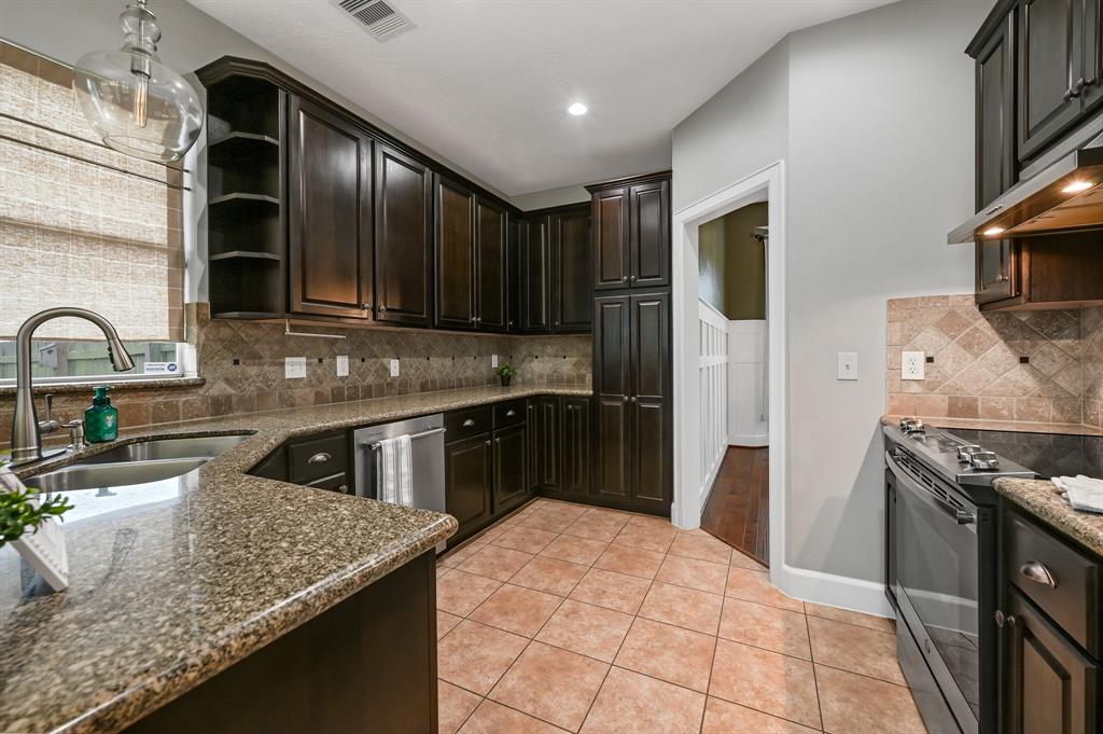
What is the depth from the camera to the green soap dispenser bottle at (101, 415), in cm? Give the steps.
Edges: (101, 386), (101, 443)
True size across the line of sight ≈ 20.3 cm
Apparent size = 443 - 386 = 57 px
Focal length ≈ 460 px
Depth = focal length × true size / apparent size = 460 × 20.3 / 57 = 163.8 cm
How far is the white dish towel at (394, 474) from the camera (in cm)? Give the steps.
Edges: (402, 434), (403, 506)
True size across the line of sight ≈ 37.8 cm
Apparent size = √((403 - 402)² + (506 - 434)²) = 72 px
Depth = focal length × true size / apparent size = 460 × 37.8 / 72 = 241.5 cm
